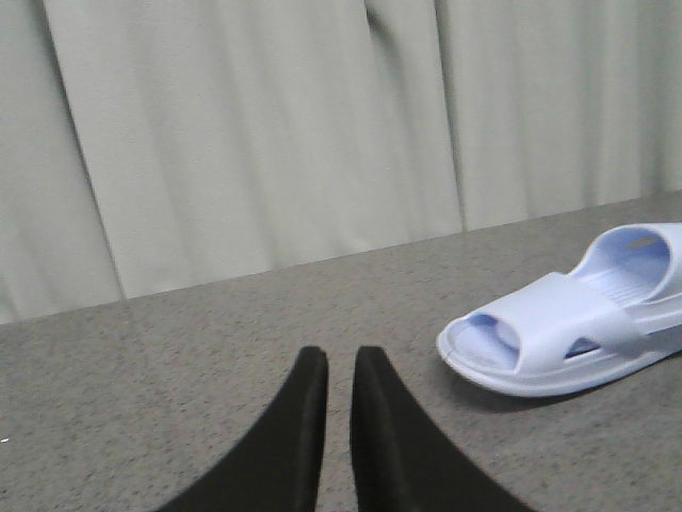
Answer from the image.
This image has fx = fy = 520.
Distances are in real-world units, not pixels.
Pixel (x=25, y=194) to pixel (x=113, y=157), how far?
~0.101 meters.
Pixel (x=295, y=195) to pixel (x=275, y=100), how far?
~0.113 meters.
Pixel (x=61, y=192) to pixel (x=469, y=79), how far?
~0.477 meters.
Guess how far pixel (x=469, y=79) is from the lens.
~0.622 meters.
